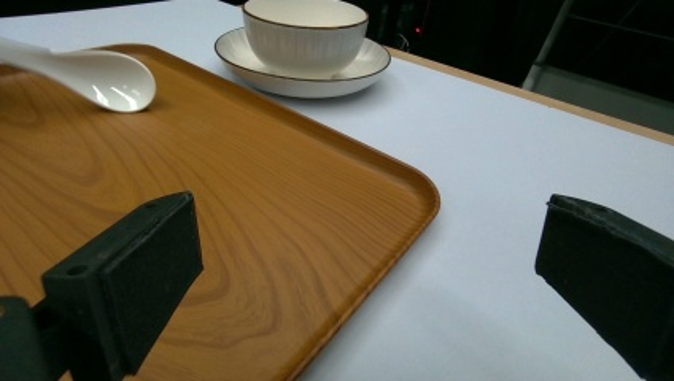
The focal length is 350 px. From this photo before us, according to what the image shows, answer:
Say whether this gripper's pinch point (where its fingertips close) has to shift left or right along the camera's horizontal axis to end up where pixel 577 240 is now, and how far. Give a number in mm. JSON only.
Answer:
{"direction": "right", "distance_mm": 47}

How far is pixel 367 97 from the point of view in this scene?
34.7cm

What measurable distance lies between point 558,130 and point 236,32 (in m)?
0.35

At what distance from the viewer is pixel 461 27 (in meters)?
1.02

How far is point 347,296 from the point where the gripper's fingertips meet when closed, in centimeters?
7.7

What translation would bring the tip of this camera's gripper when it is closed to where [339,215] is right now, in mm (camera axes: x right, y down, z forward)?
(-7, 9, 105)

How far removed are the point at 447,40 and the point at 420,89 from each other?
31.39 inches

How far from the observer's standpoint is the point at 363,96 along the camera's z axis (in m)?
0.35

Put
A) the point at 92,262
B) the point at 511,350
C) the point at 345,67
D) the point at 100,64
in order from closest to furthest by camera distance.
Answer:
the point at 92,262, the point at 511,350, the point at 100,64, the point at 345,67

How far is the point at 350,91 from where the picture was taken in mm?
329

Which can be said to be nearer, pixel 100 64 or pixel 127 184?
pixel 127 184

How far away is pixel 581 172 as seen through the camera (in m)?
0.28

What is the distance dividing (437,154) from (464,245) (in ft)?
0.31

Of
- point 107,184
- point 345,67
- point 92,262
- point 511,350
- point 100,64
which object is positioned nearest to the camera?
point 92,262

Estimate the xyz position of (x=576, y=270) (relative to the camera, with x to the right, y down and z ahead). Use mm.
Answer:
(56, 19, 80)

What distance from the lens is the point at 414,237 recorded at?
0.639 feet

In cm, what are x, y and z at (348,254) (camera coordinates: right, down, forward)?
(0.7, 3.6, 19.4)

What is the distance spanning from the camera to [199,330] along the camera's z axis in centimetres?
15.3

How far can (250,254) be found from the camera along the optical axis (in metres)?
0.19

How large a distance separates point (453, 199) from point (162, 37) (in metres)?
0.39

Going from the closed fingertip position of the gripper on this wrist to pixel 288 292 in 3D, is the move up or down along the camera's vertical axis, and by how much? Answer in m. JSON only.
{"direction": "down", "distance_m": 0.045}

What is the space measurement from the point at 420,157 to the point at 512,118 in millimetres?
141

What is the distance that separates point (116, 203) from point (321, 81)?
0.630 feet

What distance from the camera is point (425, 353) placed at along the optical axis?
0.515 feet

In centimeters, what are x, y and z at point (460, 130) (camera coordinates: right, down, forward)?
(11.4, -5.4, 31.7)

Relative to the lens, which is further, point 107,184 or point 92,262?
point 107,184

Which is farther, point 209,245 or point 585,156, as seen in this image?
point 585,156
